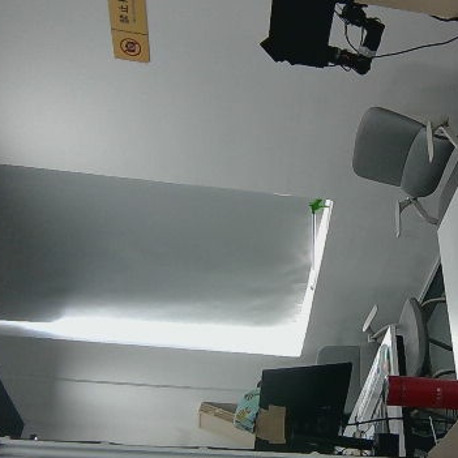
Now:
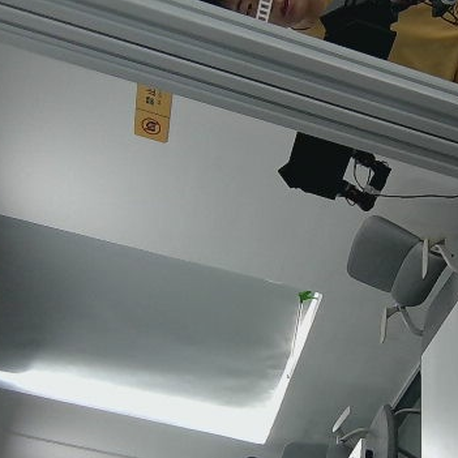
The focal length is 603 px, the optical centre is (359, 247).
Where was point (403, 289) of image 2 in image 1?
[412, 177]
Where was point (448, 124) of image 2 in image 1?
out of view
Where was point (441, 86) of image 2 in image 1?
out of view
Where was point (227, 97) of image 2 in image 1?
out of view
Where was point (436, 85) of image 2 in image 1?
out of view
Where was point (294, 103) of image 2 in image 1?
out of view
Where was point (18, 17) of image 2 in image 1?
out of view
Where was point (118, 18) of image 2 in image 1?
out of view
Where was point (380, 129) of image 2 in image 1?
out of view
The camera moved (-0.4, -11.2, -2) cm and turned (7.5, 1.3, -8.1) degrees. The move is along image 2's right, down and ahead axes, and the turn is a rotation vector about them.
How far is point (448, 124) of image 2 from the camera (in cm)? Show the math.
Match in image 1: out of view, so can't triangulate
Depth ≈ 43.4 cm
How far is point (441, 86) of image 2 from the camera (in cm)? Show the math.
Match in image 1: out of view, so can't triangulate
Depth ≈ 42.9 cm
